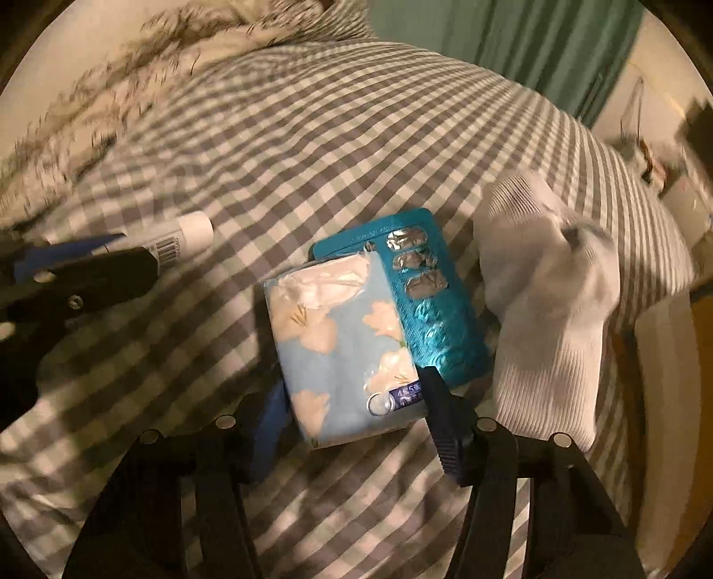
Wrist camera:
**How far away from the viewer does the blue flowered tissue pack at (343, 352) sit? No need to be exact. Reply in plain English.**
From the lens, the blue flowered tissue pack at (343, 352) is about 4 inches away.

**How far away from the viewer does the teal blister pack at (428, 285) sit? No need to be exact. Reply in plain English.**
From the lens, the teal blister pack at (428, 285) is about 5 inches away.

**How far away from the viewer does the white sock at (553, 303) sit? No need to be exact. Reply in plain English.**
From the lens, the white sock at (553, 303) is about 3 inches away.

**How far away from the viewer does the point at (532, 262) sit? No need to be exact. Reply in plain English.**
From the lens, the point at (532, 262) is about 4 inches away.

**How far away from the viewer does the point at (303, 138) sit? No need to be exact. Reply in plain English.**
From the lens, the point at (303, 138) is about 7 inches away.

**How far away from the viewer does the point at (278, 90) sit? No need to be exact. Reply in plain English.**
From the lens, the point at (278, 90) is about 8 inches away.

